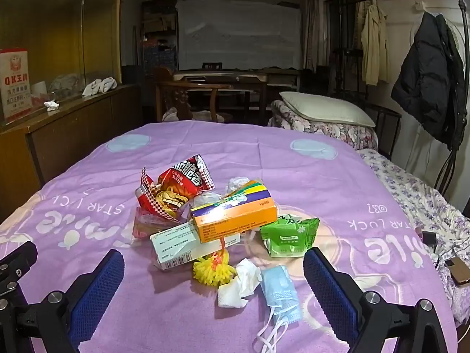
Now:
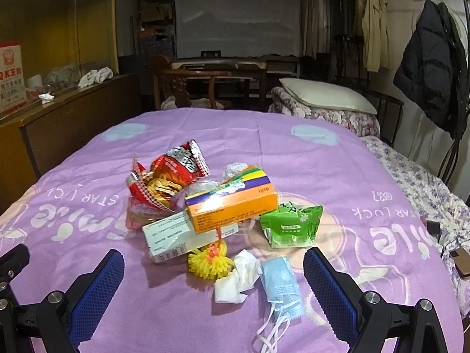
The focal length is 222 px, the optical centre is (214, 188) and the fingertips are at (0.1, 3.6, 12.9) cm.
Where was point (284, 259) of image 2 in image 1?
[283, 268]
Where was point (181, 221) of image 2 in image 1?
[187, 230]
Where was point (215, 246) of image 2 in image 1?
[218, 255]
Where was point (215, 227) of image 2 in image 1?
[219, 237]
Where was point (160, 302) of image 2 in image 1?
[165, 306]
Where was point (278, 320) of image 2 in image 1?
[277, 323]
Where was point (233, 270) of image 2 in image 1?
[235, 277]
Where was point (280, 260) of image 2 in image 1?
[279, 268]
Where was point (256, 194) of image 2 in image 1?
[257, 206]
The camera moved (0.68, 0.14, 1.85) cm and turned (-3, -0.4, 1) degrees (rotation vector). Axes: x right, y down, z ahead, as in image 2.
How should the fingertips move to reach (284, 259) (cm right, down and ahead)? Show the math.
Same point in image 1: (283, 268)
Lens distortion: small
With the camera's turn undone = (283, 268) rotated by (3, 0.4, -1) degrees = (285, 254)
Shift in y = 254 - 259 = -5 px, too small to triangulate
Estimated depth ≈ 23.4 cm
Right of the camera ≈ 8.0 cm
Down from the camera ≈ 8.1 cm
From the fingertips = (right, down, depth) - fingertips = (8.0, 8.1, 23.4) - (0.1, 3.6, 12.9) = (7.9, 4.5, 10.5) cm
Is that point where the fingertips would close? no
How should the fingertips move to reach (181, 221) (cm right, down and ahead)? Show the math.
Same point in image 1: (187, 230)
Lens distortion: small
With the camera's turn undone = (187, 230) rotated by (3, 0.4, -1) degrees = (189, 218)
Shift in x = 189 - 181 = 8 px, too small to triangulate
Estimated depth ≈ 24.3 cm
Right of the camera = (x - centre x) · depth / focal length = (181 - 214) · 24.3 / 222 = -3.6 cm
Down from the camera = (y - centre y) · depth / focal length = (221 - 188) · 24.3 / 222 = 3.6 cm
From the fingertips = (right, down, depth) - fingertips = (-3.6, 3.6, 24.3) - (0.1, 3.6, 12.9) = (-3.7, 0.0, 11.4) cm
Is that point where the fingertips would close? no
